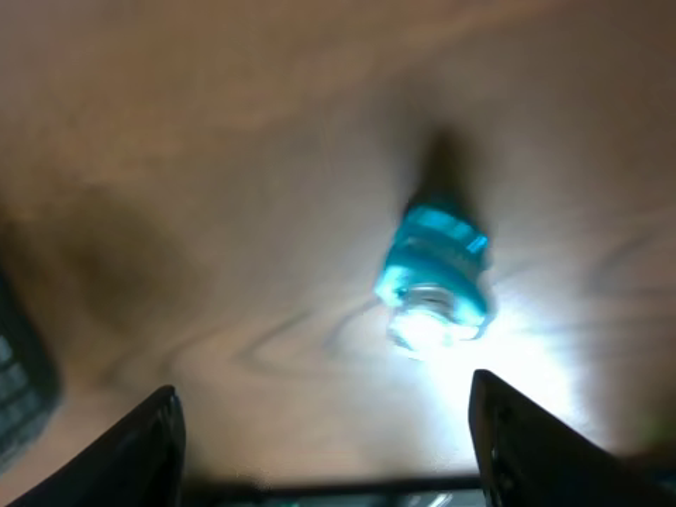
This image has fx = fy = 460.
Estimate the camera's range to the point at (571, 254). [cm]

37.2

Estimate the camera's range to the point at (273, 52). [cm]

38.5

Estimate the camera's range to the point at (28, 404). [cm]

51.5

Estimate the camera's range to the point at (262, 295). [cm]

45.6

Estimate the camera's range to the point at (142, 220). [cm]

46.7

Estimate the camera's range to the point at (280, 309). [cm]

45.5

